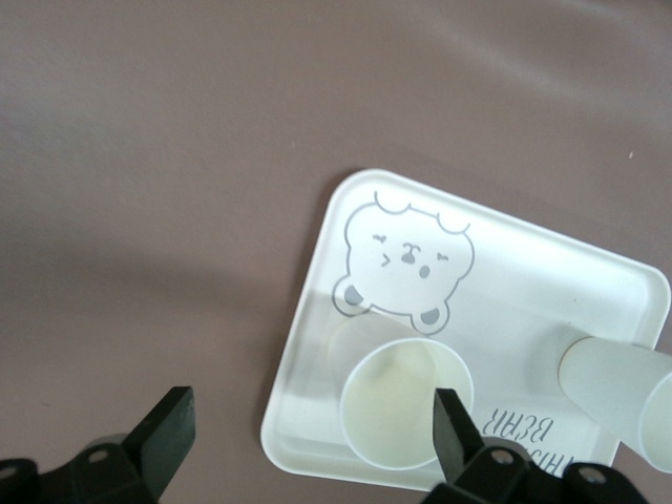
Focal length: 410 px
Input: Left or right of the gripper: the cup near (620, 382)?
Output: right
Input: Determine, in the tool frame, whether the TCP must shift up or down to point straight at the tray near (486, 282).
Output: up
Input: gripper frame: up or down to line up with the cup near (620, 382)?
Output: down
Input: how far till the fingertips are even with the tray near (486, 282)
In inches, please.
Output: 5.9
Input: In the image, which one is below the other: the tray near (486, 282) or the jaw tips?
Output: The jaw tips
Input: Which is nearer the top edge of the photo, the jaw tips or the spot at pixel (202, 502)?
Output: The jaw tips
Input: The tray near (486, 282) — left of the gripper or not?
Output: No
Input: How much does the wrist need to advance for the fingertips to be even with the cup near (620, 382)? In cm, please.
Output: 11.2
